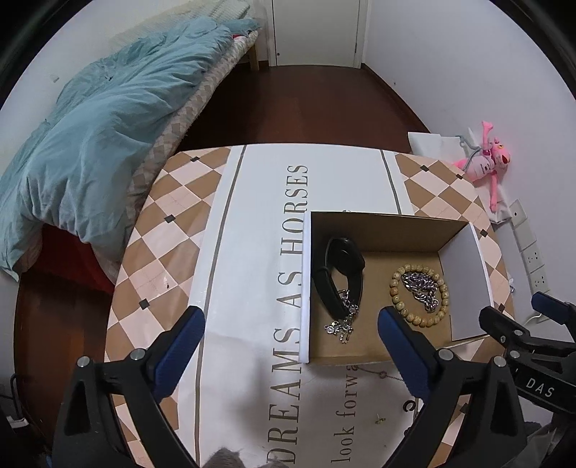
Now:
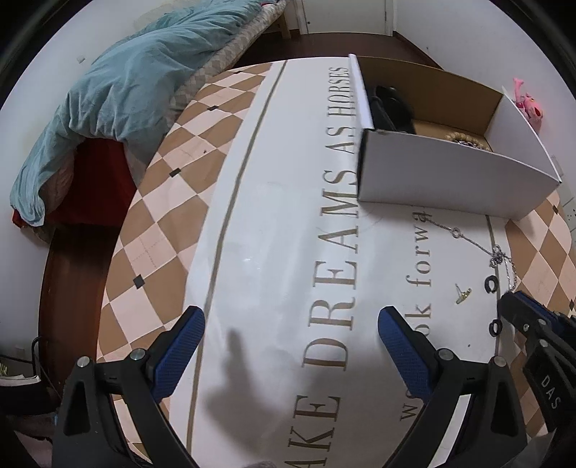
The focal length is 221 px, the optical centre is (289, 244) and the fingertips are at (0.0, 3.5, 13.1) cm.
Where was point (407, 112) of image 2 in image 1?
[358, 264]
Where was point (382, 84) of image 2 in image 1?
[336, 235]
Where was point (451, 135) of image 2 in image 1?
[400, 271]
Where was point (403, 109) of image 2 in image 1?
[353, 261]
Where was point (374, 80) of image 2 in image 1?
[329, 232]
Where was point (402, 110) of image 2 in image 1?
[353, 262]
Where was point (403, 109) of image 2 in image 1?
[354, 261]
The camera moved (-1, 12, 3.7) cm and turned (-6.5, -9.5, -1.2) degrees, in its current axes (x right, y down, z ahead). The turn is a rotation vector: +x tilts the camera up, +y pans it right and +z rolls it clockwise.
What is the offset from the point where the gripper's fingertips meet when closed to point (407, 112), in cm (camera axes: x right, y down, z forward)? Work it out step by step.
In image 1: (358, 264)
Lens distortion: too large to triangulate
Depth by eye ≈ 15.5 cm
Right of the camera ≈ 10.9 cm
Down from the camera ≈ -12.1 cm
Offset = (right, down, depth) - fingertips = (10.9, -12.1, 15.5) - (0.0, 3.5, 13.1) = (10.9, -15.6, 2.4) cm
Between the fingers? no
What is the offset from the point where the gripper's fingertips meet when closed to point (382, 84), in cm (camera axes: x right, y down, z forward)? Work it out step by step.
In image 1: (336, 235)
Lens distortion: too large to triangulate
Depth by eye ≈ 15.4 cm
Right of the camera ≈ 8.8 cm
Down from the camera ≈ -15.1 cm
Offset = (right, down, depth) - fingertips = (8.8, -15.1, 15.4) - (0.0, 3.5, 13.1) = (8.8, -18.6, 2.3) cm
Between the fingers? no
